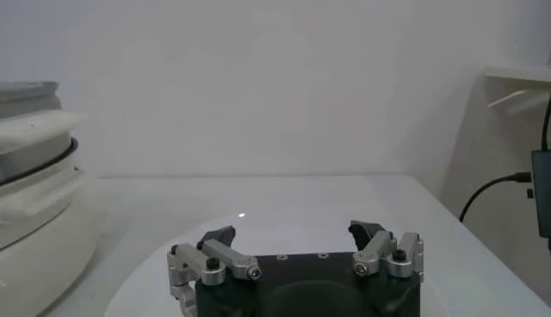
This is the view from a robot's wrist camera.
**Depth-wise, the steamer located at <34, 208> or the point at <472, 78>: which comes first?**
steamer located at <34, 208>

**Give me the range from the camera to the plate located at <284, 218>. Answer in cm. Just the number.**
46

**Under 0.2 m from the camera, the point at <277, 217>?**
No.

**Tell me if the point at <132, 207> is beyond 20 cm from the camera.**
Yes.

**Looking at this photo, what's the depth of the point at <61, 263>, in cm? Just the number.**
31

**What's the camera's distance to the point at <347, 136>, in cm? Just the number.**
59

